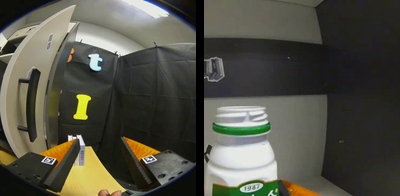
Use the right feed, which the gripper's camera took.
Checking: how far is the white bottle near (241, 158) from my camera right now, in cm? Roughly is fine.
10 cm

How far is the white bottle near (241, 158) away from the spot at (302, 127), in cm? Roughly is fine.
24 cm

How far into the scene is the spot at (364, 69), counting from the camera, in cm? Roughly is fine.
27 cm

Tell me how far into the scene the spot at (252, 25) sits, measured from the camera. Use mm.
286 mm

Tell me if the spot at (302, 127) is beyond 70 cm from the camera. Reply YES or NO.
NO

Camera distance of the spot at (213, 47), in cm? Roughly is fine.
25 cm

